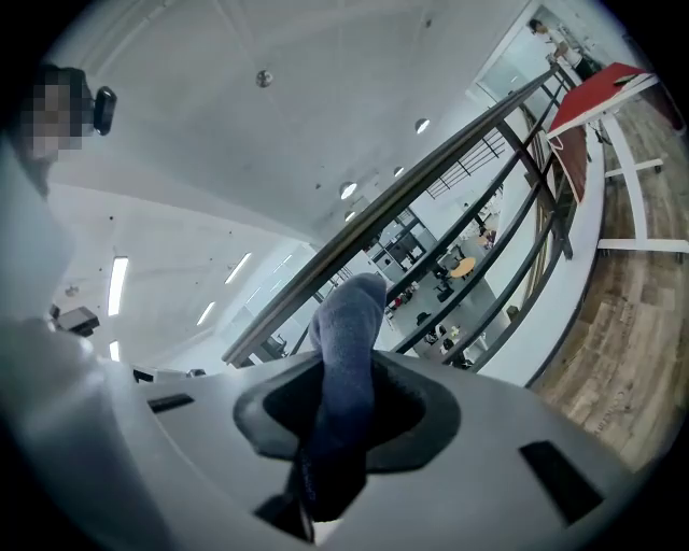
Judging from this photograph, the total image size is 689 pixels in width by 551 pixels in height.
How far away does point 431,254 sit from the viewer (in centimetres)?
53.3

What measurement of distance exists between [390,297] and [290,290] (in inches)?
13.46

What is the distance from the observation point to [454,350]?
1.882 ft

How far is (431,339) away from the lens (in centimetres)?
399.6

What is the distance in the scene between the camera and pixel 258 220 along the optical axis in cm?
212.4

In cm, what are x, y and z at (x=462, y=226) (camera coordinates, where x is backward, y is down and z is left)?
(-51.8, -16.5, -43.5)

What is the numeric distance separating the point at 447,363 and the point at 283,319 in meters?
0.690

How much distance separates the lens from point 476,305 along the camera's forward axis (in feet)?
14.083

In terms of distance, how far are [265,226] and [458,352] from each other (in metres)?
2.768

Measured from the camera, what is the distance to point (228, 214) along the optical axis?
5.077 ft

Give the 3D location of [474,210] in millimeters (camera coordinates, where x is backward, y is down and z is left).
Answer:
(-504, -231, -491)

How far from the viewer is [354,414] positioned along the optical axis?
80mm

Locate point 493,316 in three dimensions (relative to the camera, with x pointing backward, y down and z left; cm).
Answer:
(-55.2, 20.2, -64.8)

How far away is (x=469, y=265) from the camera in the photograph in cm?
484.5

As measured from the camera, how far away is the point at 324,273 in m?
0.519
